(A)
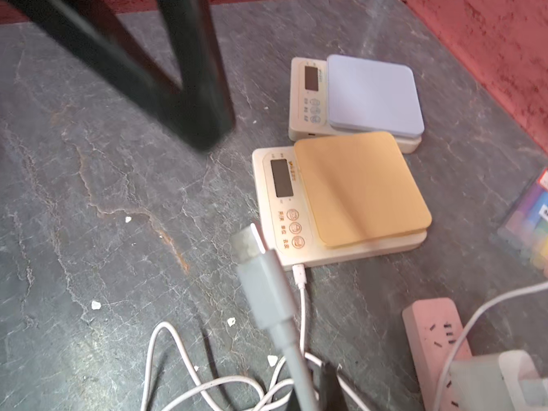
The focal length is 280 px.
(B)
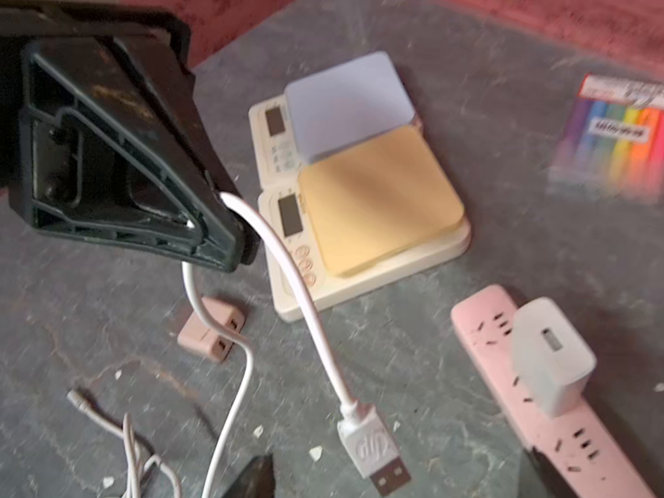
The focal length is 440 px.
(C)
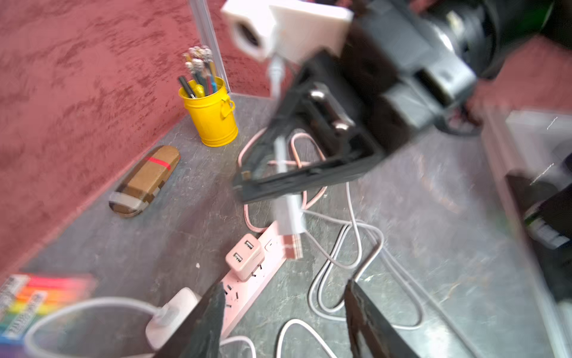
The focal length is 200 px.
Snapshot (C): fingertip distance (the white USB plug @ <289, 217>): 3.6 cm
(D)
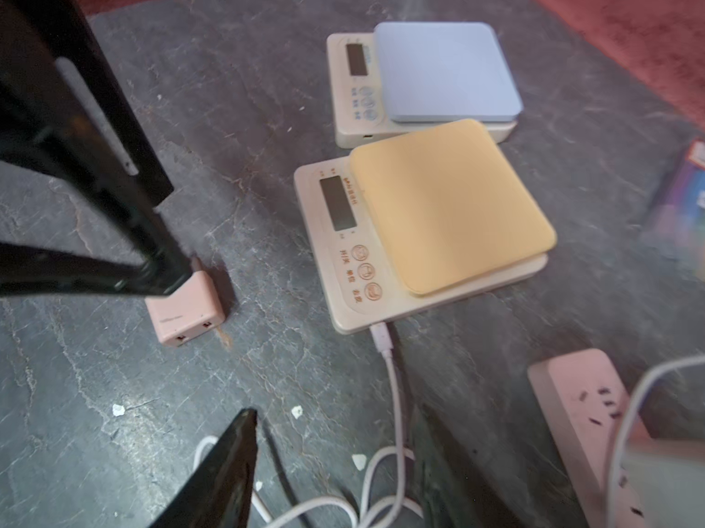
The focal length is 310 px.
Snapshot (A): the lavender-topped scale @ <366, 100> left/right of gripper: right
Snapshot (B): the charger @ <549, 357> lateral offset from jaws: 8.5 cm right
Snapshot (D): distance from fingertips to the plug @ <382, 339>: 11.8 cm
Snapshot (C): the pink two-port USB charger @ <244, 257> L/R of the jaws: left
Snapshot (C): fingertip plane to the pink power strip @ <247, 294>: 10.0 cm
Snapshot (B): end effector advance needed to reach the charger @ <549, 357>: 12.3 cm
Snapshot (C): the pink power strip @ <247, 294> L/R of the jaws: left
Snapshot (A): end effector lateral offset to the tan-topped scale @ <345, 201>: 3.5 cm right
